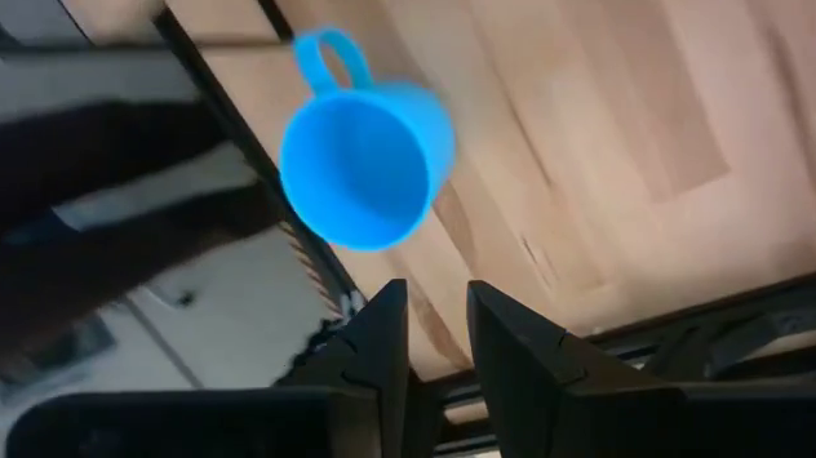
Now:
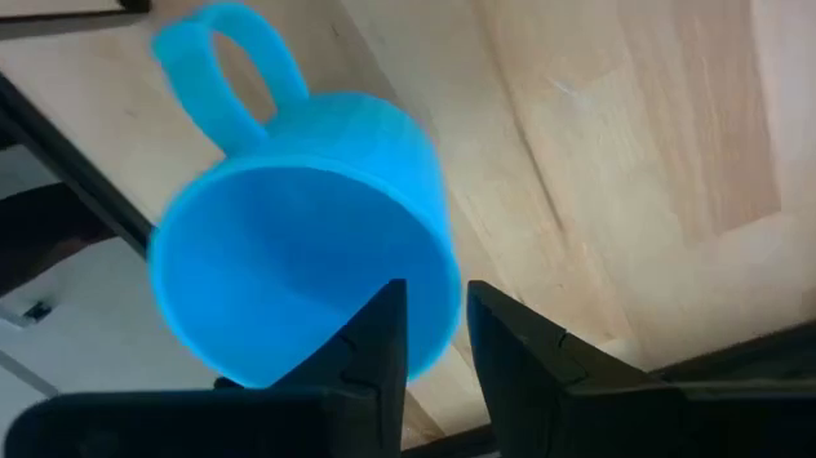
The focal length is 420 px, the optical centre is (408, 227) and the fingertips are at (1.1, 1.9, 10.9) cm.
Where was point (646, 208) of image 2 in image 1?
[615, 172]
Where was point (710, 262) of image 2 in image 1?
[677, 220]
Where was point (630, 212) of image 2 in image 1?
[603, 175]
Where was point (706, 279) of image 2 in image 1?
[677, 235]
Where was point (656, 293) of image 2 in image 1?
[636, 247]
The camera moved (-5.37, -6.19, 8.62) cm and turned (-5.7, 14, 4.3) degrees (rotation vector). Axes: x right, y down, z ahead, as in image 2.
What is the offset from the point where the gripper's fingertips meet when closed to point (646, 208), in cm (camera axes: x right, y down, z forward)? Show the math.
Match in image 1: (615, 172)
Lens distortion: small
With the camera's turn undone = (615, 172) rotated by (5.7, -14, -4.3) degrees = (496, 124)
Disparity in x = 496 - 646 = -150 px
Pixels from centre = 496 - 408 = 88 px
Depth = (focal length * move right - pixels from centre * move ahead) / disparity = (420 * (-5.37) - 88 * 8.62) / (-150) = (-2255.4 - 758.56) / (-150) = -3013.96 / (-150) = 20.1 cm
Right of the camera = (x - centre x) * depth / focal length = (646 - 408) * 20.1 / 420 = 11.4 cm
Down from the camera = (y - centre y) * depth / focal length = (208 - 227) * 20.1 / 420 = -0.9 cm
Offset = (right, down, depth) - fingertips = (11.4, -0.9, 20.1) - (1.1, 1.9, 10.9) = (10.3, -2.8, 9.2) cm
Between the fingers? no
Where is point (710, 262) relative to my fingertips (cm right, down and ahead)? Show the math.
Match in image 1: (677, 220)
Lens distortion: small
With the camera's turn undone = (677, 220) rotated by (5.7, -14, -4.3) degrees = (549, 166)
Disparity in x = 549 - 710 = -161 px
Pixels from centre = 549 - 408 = 141 px
Depth = (focal length * move right - pixels from centre * move ahead) / disparity = (420 * (-5.37) - 141 * 8.62) / (-161) = (-2255.4 - 1215.42) / (-161) = -3470.82 / (-161) = 21.6 cm
Right of the camera ~ 15.8 cm
Down from the camera ~ 1.8 cm
Offset = (right, down, depth) - fingertips = (15.8, 1.8, 21.6) - (1.1, 1.9, 10.9) = (14.7, -0.1, 10.7) cm
Between the fingers? no
